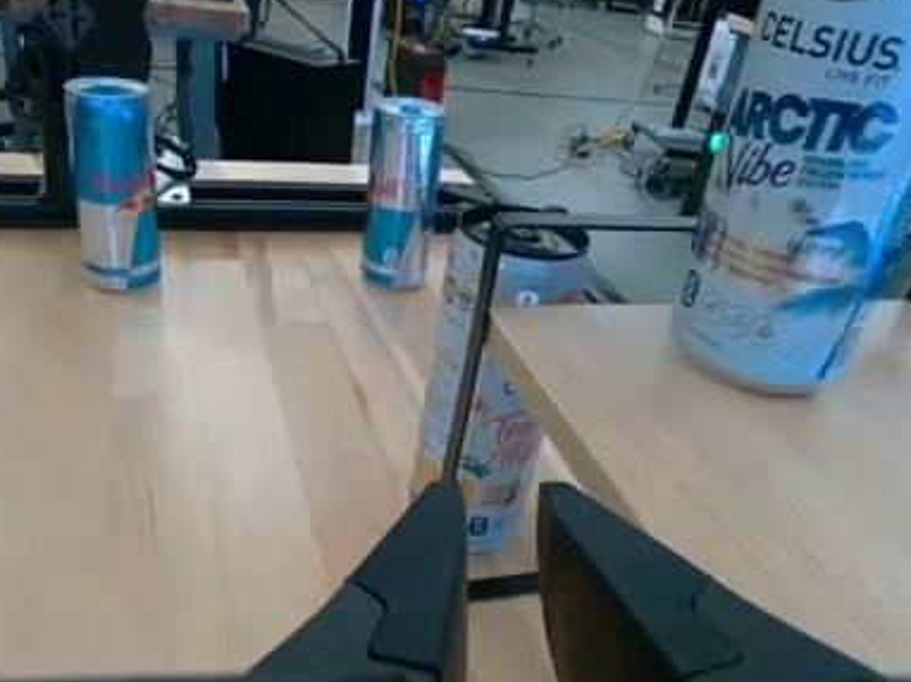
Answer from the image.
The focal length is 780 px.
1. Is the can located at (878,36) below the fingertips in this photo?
no
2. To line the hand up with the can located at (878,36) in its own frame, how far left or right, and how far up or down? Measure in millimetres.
98 right / 70 up
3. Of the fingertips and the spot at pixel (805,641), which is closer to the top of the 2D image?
the fingertips
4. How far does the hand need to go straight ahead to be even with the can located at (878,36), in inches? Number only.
4.2
